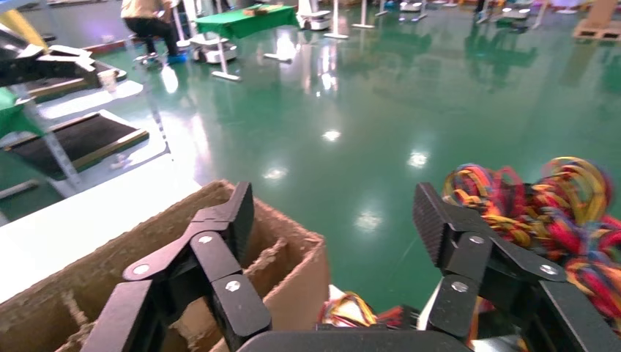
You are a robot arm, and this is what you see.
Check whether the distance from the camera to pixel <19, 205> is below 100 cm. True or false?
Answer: False
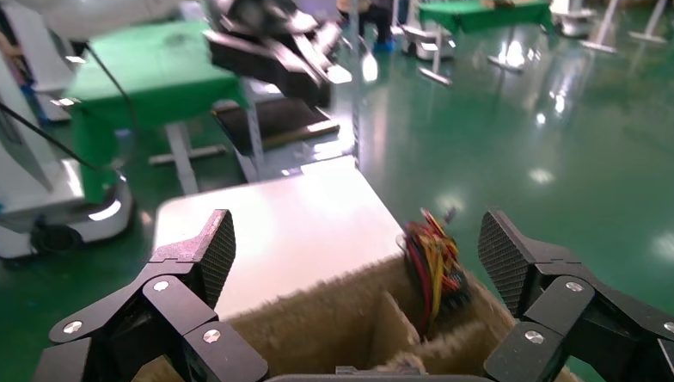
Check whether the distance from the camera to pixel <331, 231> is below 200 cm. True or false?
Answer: True
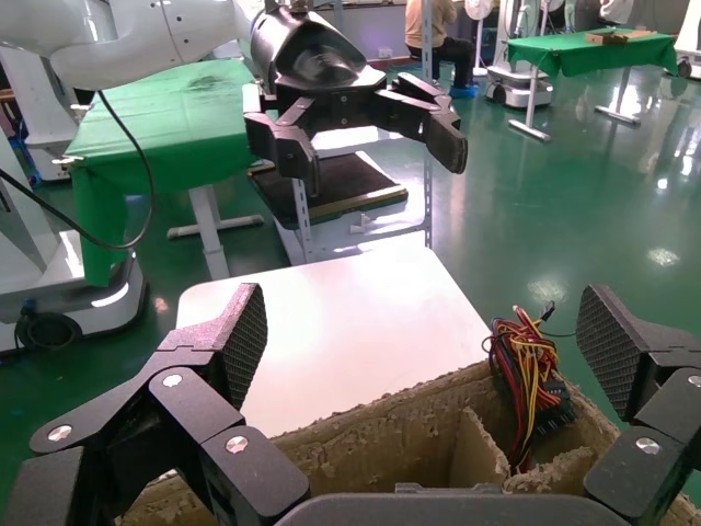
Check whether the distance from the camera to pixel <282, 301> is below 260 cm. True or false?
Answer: True
